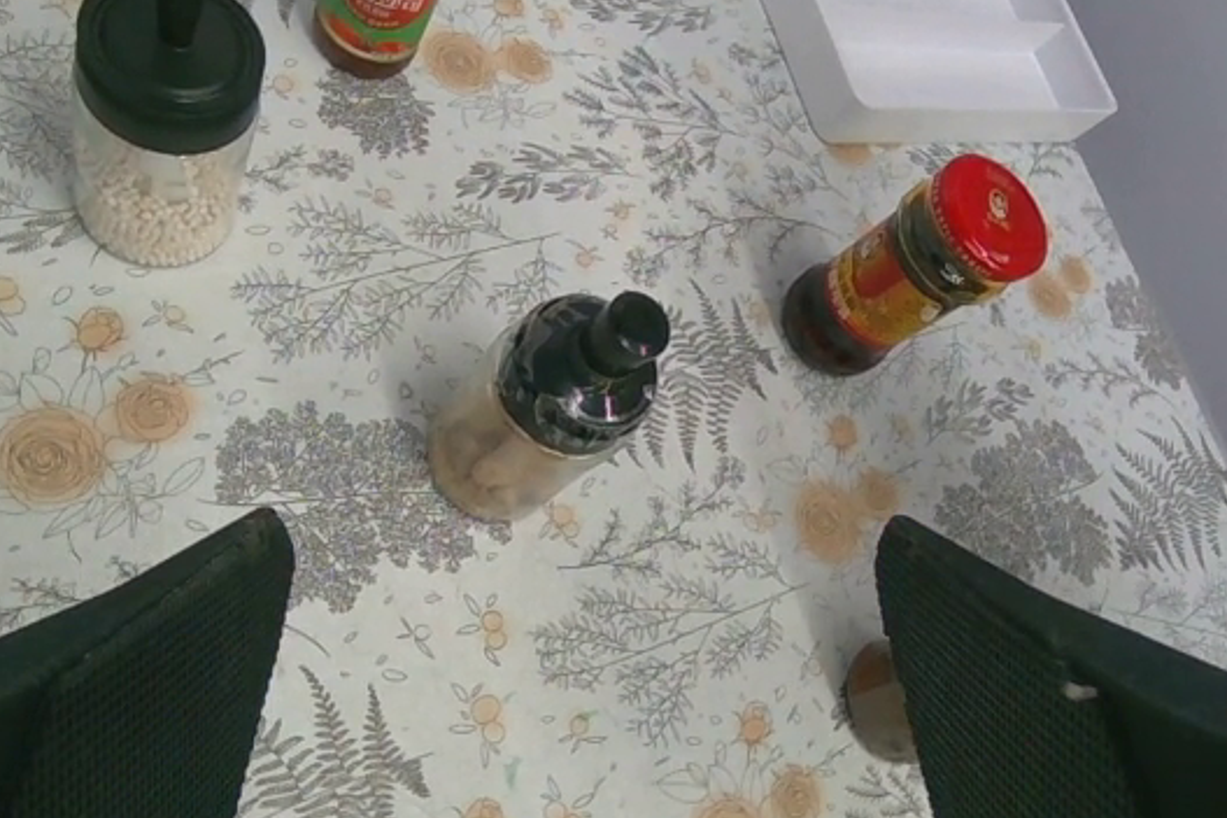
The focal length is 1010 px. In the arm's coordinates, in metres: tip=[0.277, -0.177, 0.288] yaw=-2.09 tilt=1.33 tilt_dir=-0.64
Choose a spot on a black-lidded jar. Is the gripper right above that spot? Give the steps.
Black-lidded jar: at (166, 36)
Spot straight below the gripper: (275, 731)
Error right in the image: about -0.083 m
Error up in the image: about 0.206 m
Image right, in the arm's axes = (cos(yaw), sin(yaw)) = (cos(-2.09), sin(-2.09)) = (-0.496, -0.868)
Image up, in the arm's axes = (-sin(yaw), cos(yaw)) = (0.868, -0.496)
Move = error right * image right + error up * image up = -0.083 * (-0.496, -0.868) + 0.206 * (0.868, -0.496) = (0.220, -0.030) m
Goal = tip + move = (0.277, -0.177) + (0.220, -0.030) = (0.497, -0.207) m
Length of the move = sqrt(0.220^2 + (-0.030)^2) = 0.222 m
Lined up (within 0.02 m)? 0.222 >= 0.02, so no
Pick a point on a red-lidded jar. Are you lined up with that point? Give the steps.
Red-lidded jar: at (962, 238)
Spot straight below the gripper: (275, 731)
Error right in the image: about 0.251 m
Error up in the image: about 0.211 m
Image right, in the arm's axes = (cos(yaw), sin(yaw)) = (cos(-2.09), sin(-2.09)) = (-0.496, -0.868)
Image up, in the arm's axes = (-sin(yaw), cos(yaw)) = (0.868, -0.496)
Move = error right * image right + error up * image up = 0.251 * (-0.496, -0.868) + 0.211 * (0.868, -0.496) = (0.059, -0.323) m
Goal = tip + move = (0.277, -0.177) + (0.059, -0.323) = (0.336, -0.500) m
Length of the move = sqrt(0.059^2 + (-0.323)^2) = 0.328 m
Lined up (within 0.02 m)? 0.328 >= 0.02, so no
